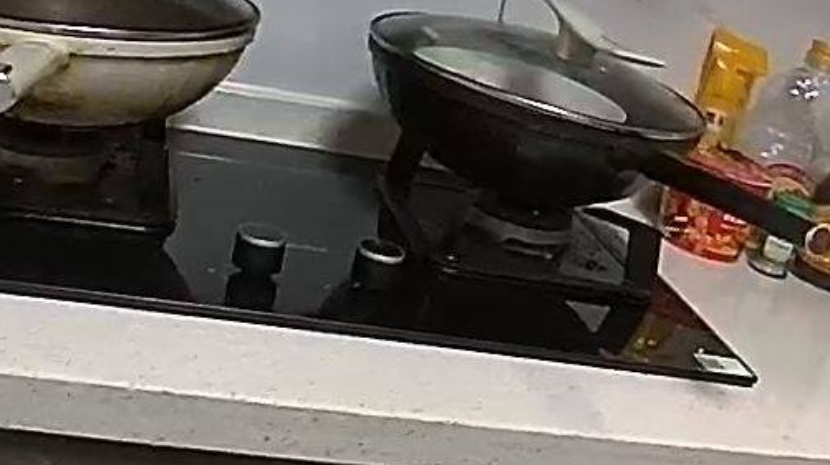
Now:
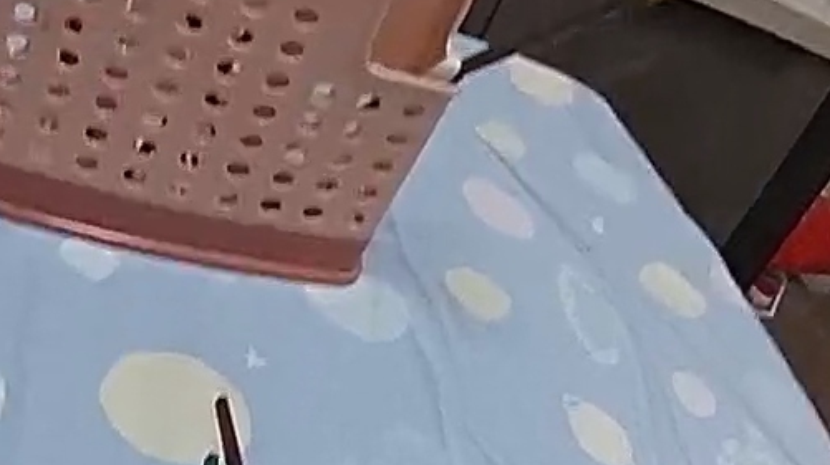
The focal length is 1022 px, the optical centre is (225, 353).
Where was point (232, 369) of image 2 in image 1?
out of view
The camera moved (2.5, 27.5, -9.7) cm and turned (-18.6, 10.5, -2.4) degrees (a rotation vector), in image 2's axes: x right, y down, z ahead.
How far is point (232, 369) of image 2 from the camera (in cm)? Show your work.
Same point in image 1: out of view, so can't triangulate
Estimated depth ≈ 38.1 cm
